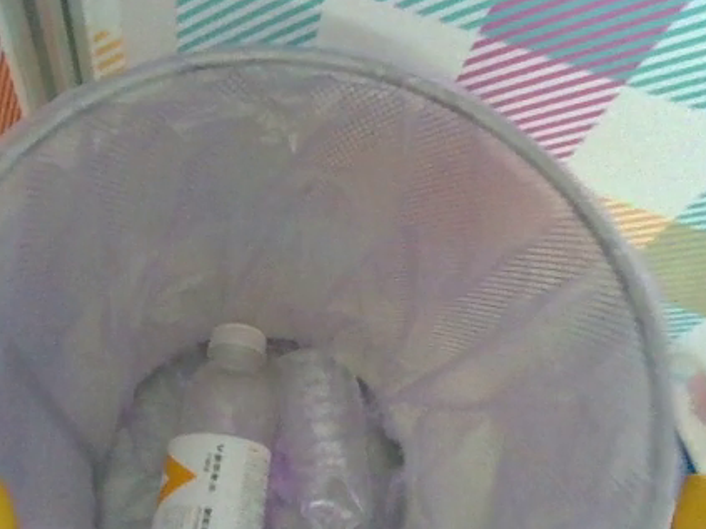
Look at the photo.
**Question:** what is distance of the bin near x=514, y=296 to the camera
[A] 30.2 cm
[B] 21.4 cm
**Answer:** [A] 30.2 cm

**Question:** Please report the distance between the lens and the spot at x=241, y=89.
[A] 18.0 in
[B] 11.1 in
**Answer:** [B] 11.1 in

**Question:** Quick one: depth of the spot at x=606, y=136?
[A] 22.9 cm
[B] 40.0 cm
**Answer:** [B] 40.0 cm

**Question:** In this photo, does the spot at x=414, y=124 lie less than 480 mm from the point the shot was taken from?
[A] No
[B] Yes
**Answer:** [B] Yes

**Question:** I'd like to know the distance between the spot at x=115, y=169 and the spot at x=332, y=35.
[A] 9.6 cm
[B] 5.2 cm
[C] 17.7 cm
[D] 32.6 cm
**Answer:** [C] 17.7 cm

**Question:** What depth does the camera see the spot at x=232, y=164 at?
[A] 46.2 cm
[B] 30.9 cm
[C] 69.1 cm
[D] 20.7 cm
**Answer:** [B] 30.9 cm

